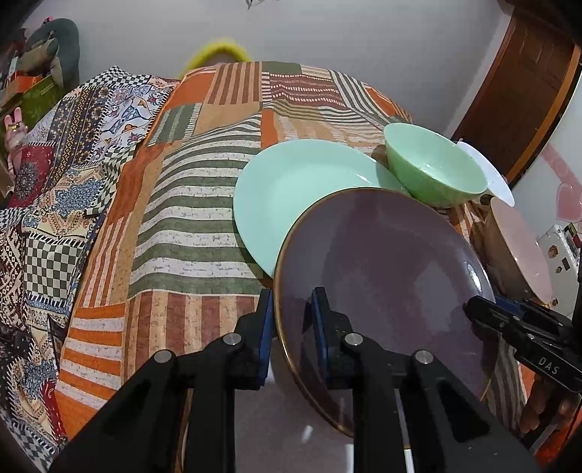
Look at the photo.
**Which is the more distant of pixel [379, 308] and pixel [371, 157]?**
Pixel [371, 157]

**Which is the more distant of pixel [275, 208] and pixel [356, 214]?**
Pixel [275, 208]

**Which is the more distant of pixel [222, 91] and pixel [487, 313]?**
Pixel [222, 91]

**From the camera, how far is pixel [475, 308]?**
13.9 cm

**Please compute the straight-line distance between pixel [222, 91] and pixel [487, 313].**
59.1 cm

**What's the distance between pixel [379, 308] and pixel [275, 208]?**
11.4 cm

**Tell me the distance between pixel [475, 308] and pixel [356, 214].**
13.0 cm

